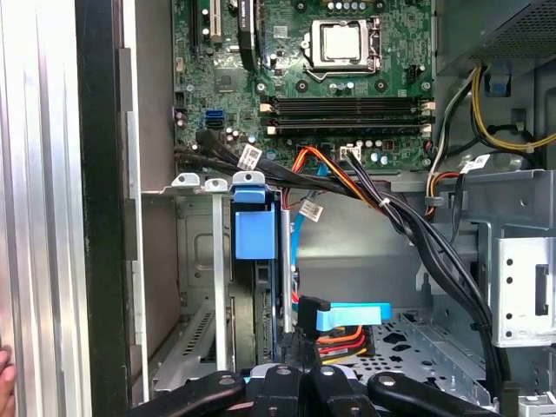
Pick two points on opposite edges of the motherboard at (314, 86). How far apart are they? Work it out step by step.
Actual size ≈ 24.3 cm
Edge pixels: (175, 86), (433, 86)
Size in pixels = 433 - 175 = 258 px
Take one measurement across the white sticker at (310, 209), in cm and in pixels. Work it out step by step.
Actual size ≈ 1.8 cm
Edge pixels: (301, 205), (320, 215)
Size in pixels = sqrt((320 - 301)^2 + (215 - 205)^2) = 21 px
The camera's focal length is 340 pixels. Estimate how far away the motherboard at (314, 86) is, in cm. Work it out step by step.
Distance = focal length * actual size / size in pixels = 340 * 24.3 / 258 = 32.0 cm
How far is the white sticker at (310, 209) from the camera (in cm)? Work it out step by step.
Distance = focal length * actual size / size in pixels = 340 * 1.8 / 21 = 29.1 cm
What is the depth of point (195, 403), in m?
0.093
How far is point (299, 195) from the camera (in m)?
0.286
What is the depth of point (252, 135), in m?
0.320
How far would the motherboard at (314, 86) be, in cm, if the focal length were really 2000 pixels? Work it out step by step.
Distance = focal length * actual size / size in pixels = 2000 * 24.3 / 258 = 188.4 cm
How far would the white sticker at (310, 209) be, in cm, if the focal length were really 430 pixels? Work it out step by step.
Distance = focal length * actual size / size in pixels = 430 * 1.8 / 21 = 36.9 cm
